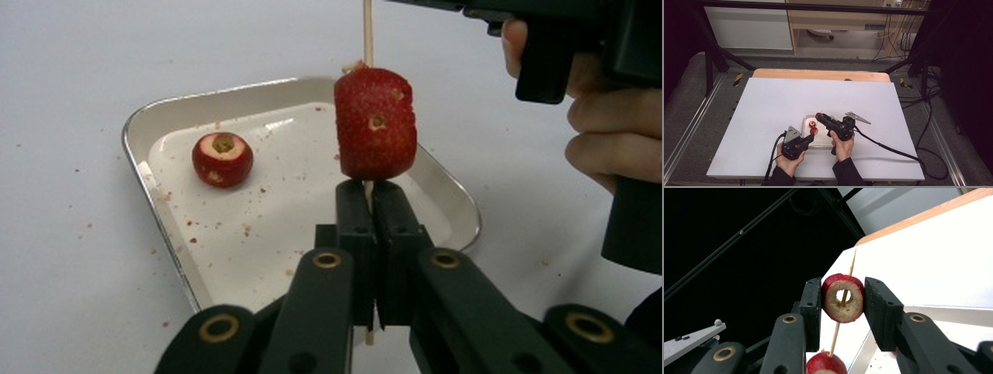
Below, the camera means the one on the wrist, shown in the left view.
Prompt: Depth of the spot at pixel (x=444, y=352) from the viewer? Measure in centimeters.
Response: 6.1 centimeters

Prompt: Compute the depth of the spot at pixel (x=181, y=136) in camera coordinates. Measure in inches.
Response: 7.5 inches

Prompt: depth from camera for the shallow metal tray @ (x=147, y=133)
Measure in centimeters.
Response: 17.8 centimeters

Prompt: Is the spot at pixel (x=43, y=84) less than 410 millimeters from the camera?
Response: yep

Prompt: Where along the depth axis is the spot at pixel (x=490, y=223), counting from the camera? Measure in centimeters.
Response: 20.7 centimeters

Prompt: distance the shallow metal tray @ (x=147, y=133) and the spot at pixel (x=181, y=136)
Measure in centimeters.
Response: 1.8 centimeters

